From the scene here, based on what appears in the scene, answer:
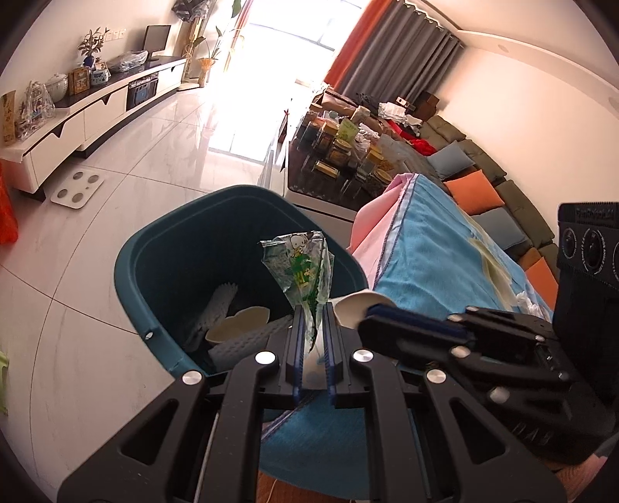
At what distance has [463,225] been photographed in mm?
363

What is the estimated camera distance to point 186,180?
1161 millimetres

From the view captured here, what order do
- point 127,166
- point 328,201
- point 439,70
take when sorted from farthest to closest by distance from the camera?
point 439,70 > point 127,166 > point 328,201

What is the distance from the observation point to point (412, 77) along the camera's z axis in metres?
2.70

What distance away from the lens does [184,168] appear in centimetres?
122.1

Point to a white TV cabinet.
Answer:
(89, 112)

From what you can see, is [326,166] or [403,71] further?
[403,71]

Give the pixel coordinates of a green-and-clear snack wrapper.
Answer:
(302, 266)

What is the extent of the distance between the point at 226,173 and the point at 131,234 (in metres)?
0.73

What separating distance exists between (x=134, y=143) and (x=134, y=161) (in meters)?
0.25

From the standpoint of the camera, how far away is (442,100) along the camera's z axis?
267.8cm

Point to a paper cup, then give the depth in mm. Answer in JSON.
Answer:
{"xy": [236, 329], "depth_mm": 273}

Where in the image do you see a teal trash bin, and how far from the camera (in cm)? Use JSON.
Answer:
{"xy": [162, 247], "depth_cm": 19.0}

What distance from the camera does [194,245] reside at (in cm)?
23.1

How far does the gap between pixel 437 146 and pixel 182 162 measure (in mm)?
2489

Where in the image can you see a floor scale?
(77,190)

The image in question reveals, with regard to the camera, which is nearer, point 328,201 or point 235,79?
point 328,201

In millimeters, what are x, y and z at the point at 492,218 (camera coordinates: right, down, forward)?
(1366, -241, 1417)

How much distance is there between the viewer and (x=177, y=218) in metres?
0.20

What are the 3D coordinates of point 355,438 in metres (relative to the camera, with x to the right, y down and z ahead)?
(0.023, 0.103, 0.098)

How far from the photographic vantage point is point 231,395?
5.6 centimetres

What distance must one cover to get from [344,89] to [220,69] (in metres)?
1.82
